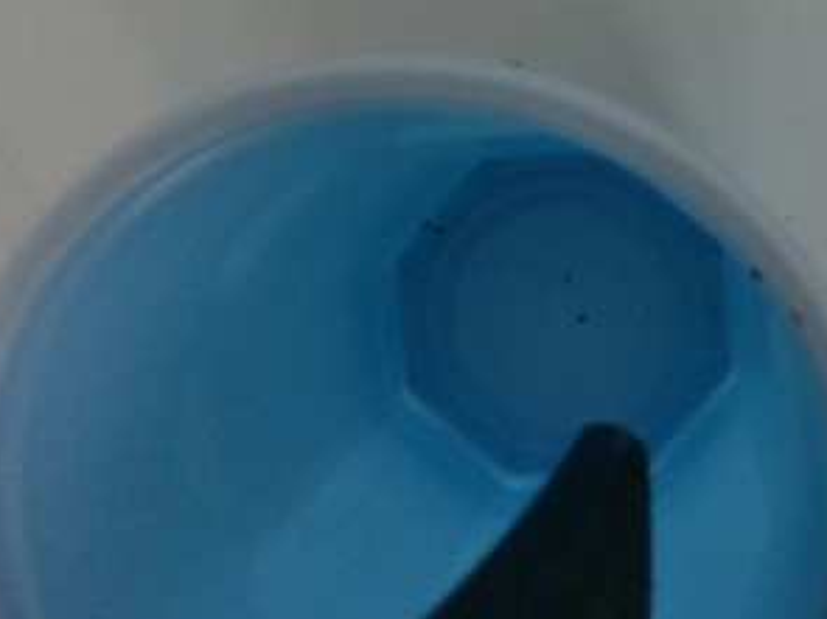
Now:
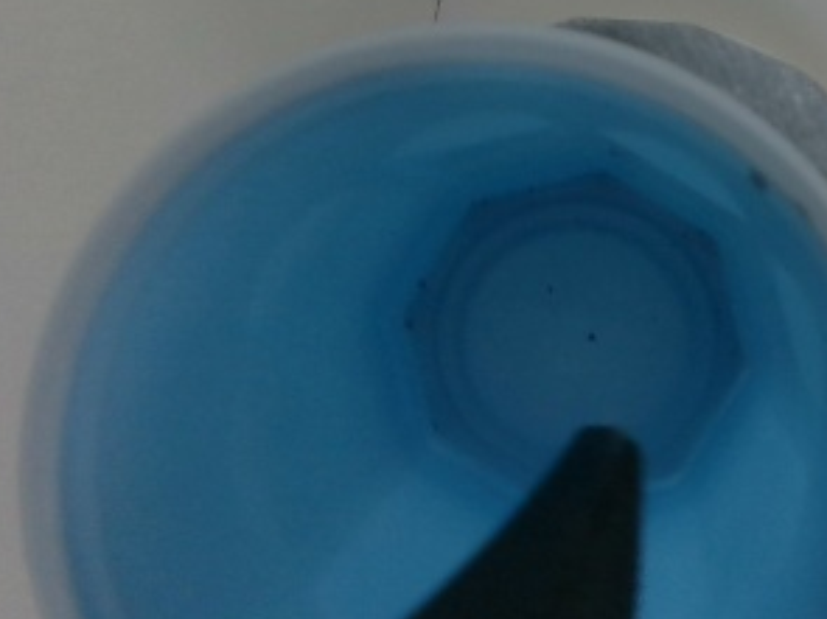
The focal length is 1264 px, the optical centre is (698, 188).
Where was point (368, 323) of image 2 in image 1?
moved
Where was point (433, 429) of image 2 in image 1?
moved
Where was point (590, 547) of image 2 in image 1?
on the gripper
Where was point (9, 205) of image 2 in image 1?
out of view
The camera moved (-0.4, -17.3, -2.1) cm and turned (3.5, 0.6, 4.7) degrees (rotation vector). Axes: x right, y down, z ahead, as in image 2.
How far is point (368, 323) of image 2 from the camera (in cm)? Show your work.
Match in image 1: it moved, so can't triangulate
Estimated depth ≈ 14.1 cm
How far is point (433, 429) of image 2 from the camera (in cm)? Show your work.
Match in image 1: it moved, so can't triangulate
Estimated depth ≈ 15.2 cm
